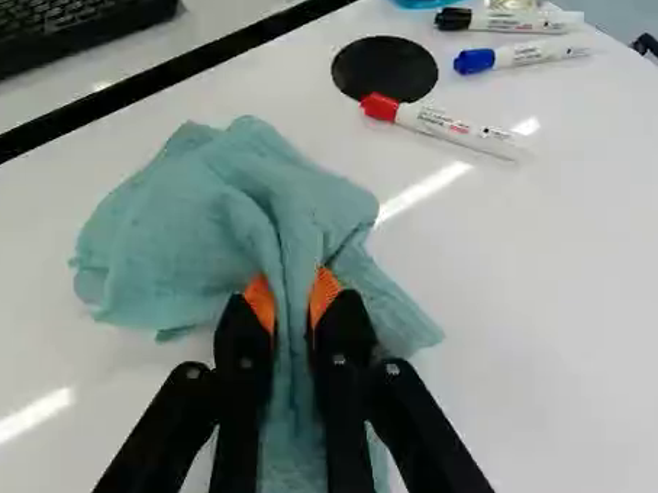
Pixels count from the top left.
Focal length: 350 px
When you look at this photo, can you tell me which of the two, the red-capped marker at pixel (447, 128) or the point at (344, 21), is positioned farther away from the camera that took it?
Answer:
The point at (344, 21) is deeper.
Which has the lower depth value, the table at pixel (629, 297) or the round black disc at pixel (384, 68)?
Answer:
It's the table.
What distance is there between the round black disc at pixel (384, 68) and the table at pixel (629, 297), in mm? A rough figure will do.
Answer:
roughly 234mm
The point at (547, 467) and the point at (9, 47): which is further from the camera?
Answer:
I'd go with the point at (9, 47).
Looking at this photo, is the point at (142, 47) farther from the camera than the point at (436, 148)? Reply YES or NO.
Answer:
YES
For this image, determine the depth of the point at (300, 129). Use mm. A rough figure will do.
Answer:
That's 266mm.
